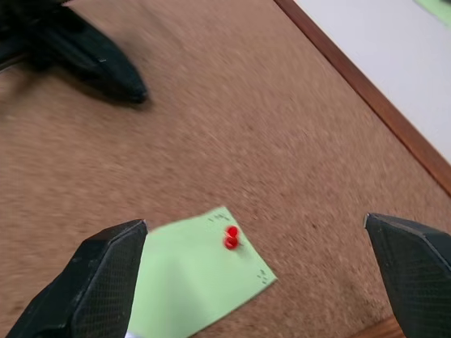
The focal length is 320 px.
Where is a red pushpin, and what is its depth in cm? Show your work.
Pixel: (231, 237)
Edges: (231, 226), (231, 249)
Apparent span = 249 - 226 = 23 px
Real span ≈ 1.2 cm
Distance = focal length × real span / apparent span = 320 × 1.2 / 23 = 16.7 cm
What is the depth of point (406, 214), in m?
0.189
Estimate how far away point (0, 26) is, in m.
0.191
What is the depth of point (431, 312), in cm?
7.1
